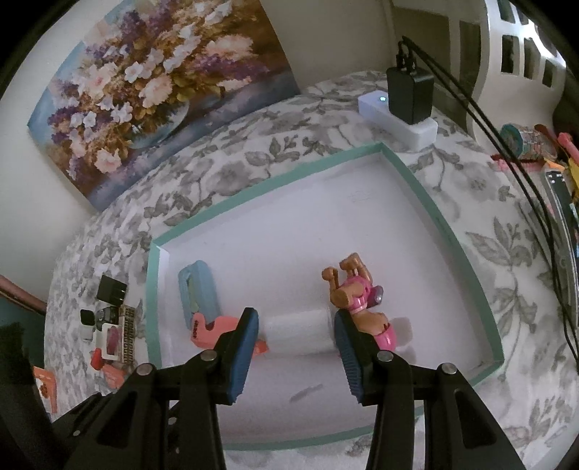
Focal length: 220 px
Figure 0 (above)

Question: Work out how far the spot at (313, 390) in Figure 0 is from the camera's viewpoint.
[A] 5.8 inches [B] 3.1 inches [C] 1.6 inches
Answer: A

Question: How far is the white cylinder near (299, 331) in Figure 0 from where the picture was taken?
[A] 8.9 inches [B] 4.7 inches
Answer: B

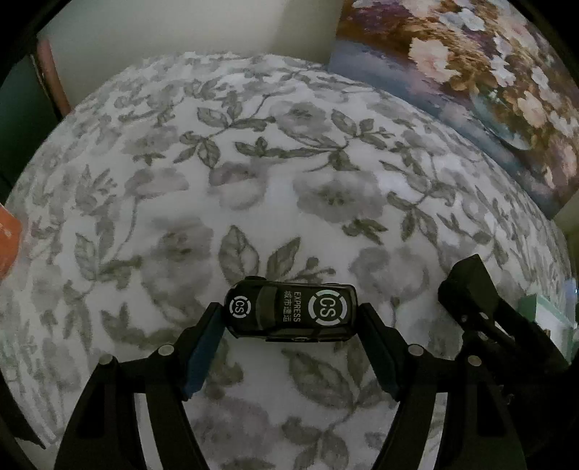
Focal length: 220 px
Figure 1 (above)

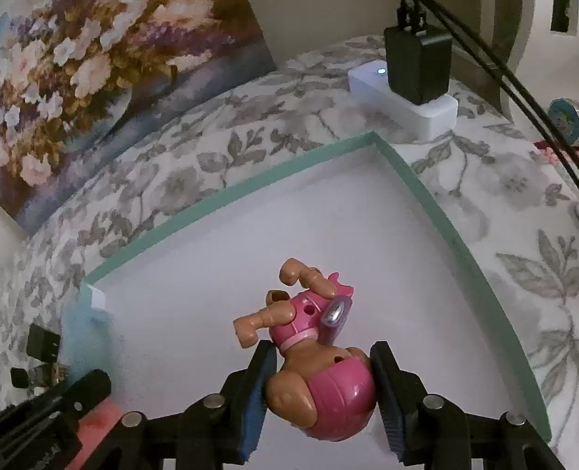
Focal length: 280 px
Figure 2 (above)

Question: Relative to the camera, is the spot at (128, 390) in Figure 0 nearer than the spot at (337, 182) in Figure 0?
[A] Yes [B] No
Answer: A

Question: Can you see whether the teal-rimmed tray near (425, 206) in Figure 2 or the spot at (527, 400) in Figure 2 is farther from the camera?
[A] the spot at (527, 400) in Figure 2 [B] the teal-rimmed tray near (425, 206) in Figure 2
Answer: B

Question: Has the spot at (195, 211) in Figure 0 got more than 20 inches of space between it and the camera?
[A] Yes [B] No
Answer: B

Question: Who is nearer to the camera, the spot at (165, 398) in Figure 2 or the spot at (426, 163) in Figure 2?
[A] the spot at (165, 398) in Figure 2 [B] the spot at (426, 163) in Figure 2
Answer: A

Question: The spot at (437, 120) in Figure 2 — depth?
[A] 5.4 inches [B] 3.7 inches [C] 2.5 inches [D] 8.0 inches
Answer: D

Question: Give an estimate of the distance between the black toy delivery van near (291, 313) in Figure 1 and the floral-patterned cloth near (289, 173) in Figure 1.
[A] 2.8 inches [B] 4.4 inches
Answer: B

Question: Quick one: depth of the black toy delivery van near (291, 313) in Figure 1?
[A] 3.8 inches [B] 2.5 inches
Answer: A

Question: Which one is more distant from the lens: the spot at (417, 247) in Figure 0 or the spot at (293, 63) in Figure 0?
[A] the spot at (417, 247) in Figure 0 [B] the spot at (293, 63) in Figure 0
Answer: B

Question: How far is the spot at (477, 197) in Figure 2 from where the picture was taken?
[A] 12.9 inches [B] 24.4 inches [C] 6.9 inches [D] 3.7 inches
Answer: C

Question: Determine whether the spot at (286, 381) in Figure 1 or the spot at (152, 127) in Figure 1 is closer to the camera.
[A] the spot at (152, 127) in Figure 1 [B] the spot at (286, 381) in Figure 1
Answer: B

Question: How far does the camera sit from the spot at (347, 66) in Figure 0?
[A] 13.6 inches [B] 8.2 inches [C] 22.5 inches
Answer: A

